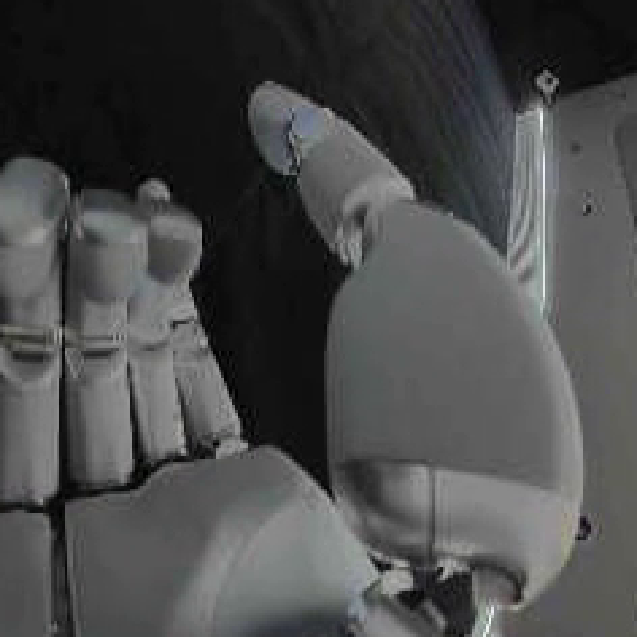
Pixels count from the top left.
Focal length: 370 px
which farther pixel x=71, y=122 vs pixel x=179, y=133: Pixel x=179, y=133
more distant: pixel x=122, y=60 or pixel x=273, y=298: Pixel x=273, y=298
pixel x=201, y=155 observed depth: 61 cm
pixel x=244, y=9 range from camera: 68 cm
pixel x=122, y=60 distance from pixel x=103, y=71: 4 cm
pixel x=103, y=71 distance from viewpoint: 45 cm
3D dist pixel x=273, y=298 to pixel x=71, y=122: 46 cm
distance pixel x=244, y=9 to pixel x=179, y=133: 32 cm
